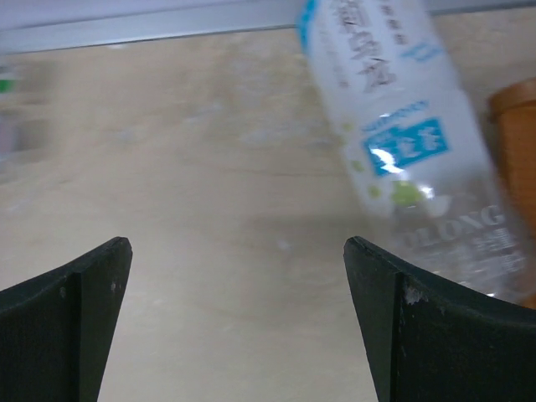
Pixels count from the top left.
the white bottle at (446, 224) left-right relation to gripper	Right
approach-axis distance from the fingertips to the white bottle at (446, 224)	9 mm
